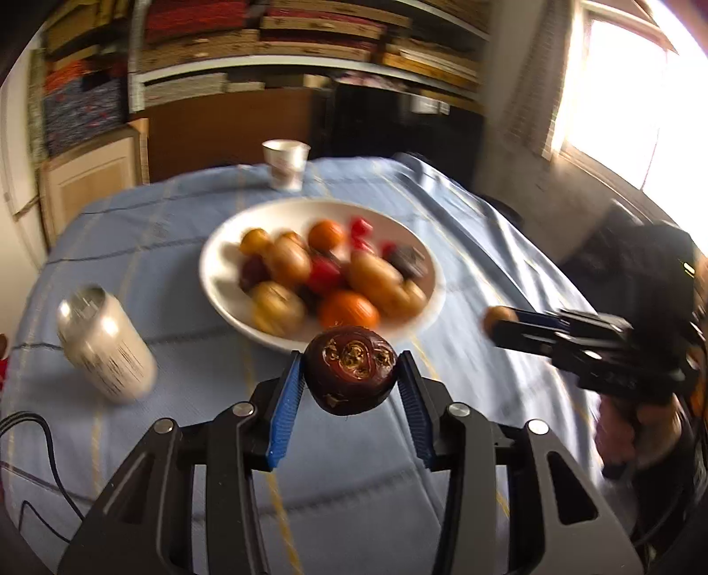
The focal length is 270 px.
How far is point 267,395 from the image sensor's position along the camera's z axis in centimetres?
9.0

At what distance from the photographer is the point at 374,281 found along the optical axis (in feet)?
0.741

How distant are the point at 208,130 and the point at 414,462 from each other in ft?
4.384

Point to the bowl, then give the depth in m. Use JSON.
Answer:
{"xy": [221, 283], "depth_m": 0.254}

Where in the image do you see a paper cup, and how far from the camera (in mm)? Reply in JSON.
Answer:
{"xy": [286, 164], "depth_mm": 431}

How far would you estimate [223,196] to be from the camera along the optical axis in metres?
0.433

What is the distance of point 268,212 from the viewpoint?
0.343 metres

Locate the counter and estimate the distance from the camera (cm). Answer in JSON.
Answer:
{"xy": [177, 248], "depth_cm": 31.6}

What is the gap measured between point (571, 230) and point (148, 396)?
5.471 feet

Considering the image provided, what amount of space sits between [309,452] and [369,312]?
120 millimetres

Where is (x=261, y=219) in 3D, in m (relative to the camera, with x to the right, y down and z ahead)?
(-0.116, -0.095, 0.335)

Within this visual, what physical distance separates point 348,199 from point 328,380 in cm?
41.9

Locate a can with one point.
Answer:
(106, 345)

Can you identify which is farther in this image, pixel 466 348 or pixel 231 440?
pixel 466 348

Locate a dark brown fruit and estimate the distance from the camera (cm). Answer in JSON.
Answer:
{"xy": [350, 369], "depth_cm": 11.0}

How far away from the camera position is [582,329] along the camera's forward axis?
15.6cm

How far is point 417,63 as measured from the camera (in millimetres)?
1006

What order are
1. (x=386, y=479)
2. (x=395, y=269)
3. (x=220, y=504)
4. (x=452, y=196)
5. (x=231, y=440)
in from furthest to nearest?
(x=452, y=196)
(x=395, y=269)
(x=386, y=479)
(x=231, y=440)
(x=220, y=504)

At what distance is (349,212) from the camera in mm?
376

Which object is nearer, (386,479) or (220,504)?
(220,504)

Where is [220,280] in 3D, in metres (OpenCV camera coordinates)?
(-0.131, -0.011, 0.255)

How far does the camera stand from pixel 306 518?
0.136 meters
